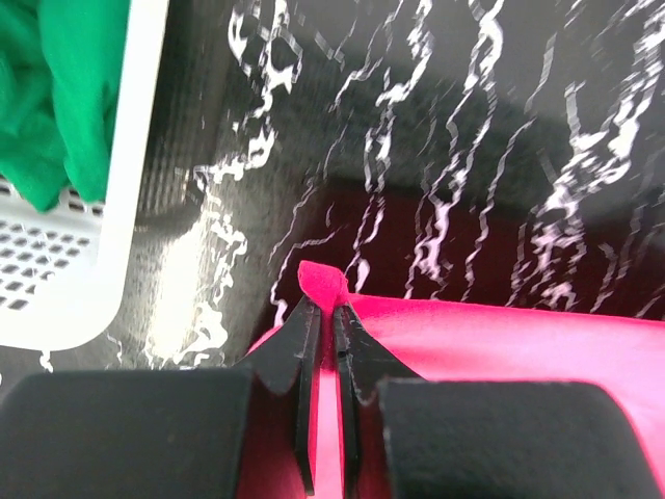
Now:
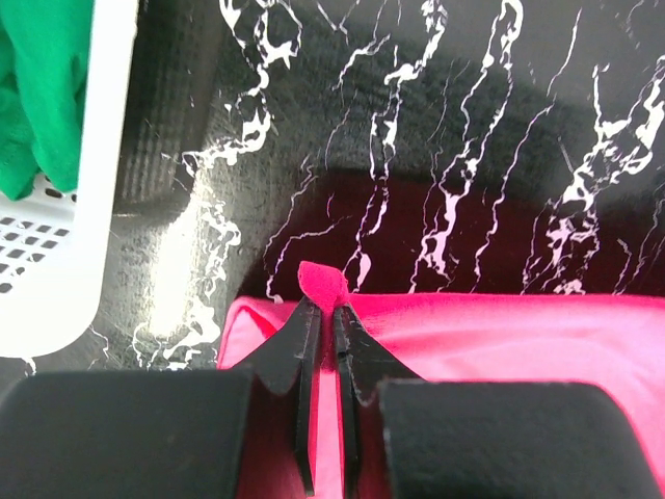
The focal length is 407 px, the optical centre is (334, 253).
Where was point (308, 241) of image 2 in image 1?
[309, 250]
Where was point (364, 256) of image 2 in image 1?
[362, 262]
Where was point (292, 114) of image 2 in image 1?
[293, 133]
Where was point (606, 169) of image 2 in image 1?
[583, 180]
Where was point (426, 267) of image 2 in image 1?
[420, 273]
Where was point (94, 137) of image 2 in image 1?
[122, 151]
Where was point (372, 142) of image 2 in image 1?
[367, 157]
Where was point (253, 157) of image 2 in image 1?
[258, 172]
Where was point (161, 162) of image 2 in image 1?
[174, 178]
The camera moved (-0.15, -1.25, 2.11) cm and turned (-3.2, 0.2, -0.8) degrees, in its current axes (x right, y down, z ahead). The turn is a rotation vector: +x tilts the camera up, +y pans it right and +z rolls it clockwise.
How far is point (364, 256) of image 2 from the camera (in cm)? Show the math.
Match in image 1: (362, 262)
Lens distortion: small
Without the rotation = (362, 262) rotated by (3.2, -0.2, 0.8) degrees = (361, 240)
Parallax in y = 240 - 256 = -16 px
Pixels from centre = 240 - 253 = -13 px
Depth = (focal length * move down - pixels from centre * move ahead) / parallax = (407 * (-1.25) - (-13) * 2.11) / (-16) = (-508.75 - (-27.43)) / (-16) = -481.32 / (-16) = 30.1 cm
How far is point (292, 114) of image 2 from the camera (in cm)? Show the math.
Match in image 1: (293, 133)
Lens distortion: small
Without the rotation = (293, 133) rotated by (3.2, -0.2, 0.8) degrees = (293, 107)
Parallax in y = 107 - 114 = -7 px, too small to triangulate
Estimated depth ≈ 26.6 cm
